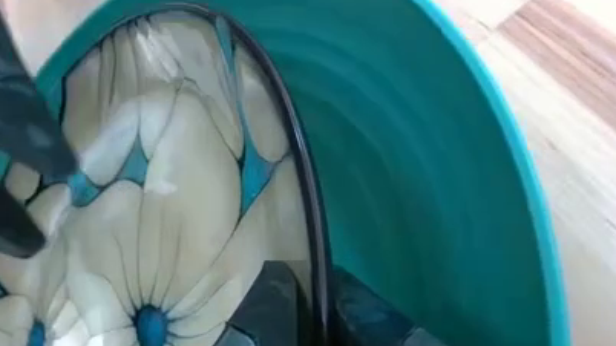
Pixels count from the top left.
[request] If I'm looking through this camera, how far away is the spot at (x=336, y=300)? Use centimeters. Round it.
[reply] 8 cm.
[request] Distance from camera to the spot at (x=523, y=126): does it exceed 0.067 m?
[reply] Yes.
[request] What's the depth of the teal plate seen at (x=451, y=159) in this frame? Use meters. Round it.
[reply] 0.13 m.
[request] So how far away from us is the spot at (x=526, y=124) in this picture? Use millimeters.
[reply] 142 mm.
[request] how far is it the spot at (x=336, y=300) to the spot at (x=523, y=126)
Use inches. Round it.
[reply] 3 in.
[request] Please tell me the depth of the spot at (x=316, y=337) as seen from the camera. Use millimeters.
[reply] 85 mm.
